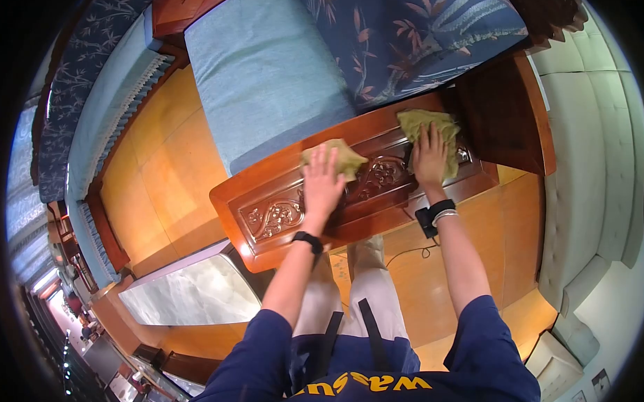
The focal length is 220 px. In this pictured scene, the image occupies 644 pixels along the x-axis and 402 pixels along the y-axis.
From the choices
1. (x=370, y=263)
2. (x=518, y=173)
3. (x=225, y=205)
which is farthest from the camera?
(x=518, y=173)

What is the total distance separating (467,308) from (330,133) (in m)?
0.459

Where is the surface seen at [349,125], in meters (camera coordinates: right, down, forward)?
(0.063, -0.181, 0.491)

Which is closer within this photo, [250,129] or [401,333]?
[401,333]

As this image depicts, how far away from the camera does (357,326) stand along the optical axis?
2.021 ft

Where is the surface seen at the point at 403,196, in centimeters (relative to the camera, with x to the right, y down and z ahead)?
(21.0, -1.3, 52.6)

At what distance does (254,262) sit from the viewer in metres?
0.629

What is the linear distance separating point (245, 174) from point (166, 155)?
1169mm

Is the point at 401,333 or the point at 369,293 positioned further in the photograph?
the point at 369,293

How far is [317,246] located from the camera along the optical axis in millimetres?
427

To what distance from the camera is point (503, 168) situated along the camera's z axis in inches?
39.15

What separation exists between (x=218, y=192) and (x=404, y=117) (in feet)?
1.763

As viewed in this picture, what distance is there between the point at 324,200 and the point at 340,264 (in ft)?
2.980

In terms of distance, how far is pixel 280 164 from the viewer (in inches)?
21.00

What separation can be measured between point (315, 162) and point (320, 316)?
0.458 metres

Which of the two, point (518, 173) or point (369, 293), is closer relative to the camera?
point (369, 293)

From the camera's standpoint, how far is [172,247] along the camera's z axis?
1468 millimetres

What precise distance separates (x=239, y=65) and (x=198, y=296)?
1118mm

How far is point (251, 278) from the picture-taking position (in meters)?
0.869

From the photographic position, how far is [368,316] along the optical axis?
0.545m

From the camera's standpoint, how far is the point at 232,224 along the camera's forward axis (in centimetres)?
60.0

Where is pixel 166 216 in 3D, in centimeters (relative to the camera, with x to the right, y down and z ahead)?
(-124.5, 10.3, 138.6)

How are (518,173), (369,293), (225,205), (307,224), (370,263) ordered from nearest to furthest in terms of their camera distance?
(307,224)
(225,205)
(369,293)
(370,263)
(518,173)
